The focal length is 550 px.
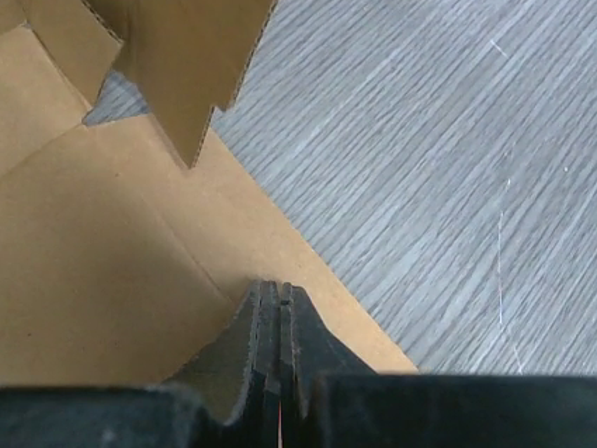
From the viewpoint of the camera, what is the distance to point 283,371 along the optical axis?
0.09 meters

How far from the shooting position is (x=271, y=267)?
6.20 inches

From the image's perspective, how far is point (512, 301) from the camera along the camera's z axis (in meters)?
0.18

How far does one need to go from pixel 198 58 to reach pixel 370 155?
77 millimetres

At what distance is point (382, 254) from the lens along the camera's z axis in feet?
0.56

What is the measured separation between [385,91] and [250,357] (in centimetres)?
11.8

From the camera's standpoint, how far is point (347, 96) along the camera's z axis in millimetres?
178

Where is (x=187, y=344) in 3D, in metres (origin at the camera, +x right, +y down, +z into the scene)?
(-0.030, 0.032, 0.146)

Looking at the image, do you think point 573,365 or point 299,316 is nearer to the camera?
point 299,316

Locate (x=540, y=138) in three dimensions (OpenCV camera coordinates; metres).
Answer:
(0.086, -0.031, 0.198)

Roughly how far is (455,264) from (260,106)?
79 mm

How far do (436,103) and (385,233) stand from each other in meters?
0.05

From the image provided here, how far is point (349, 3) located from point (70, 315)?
0.434ft

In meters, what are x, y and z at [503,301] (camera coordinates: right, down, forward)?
(0.066, 0.025, 0.178)

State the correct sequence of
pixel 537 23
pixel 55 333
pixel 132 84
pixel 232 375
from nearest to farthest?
pixel 232 375, pixel 55 333, pixel 132 84, pixel 537 23

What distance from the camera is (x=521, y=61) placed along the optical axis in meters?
0.20

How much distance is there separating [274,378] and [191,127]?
7.3cm

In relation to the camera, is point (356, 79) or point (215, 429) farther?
point (356, 79)

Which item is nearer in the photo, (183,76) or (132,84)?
(183,76)

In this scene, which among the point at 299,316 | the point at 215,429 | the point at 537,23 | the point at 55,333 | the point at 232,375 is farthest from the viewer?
the point at 537,23

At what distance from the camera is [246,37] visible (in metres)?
0.10

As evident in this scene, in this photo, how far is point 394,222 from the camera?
0.17 metres

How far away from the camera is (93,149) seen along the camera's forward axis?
0.492 ft
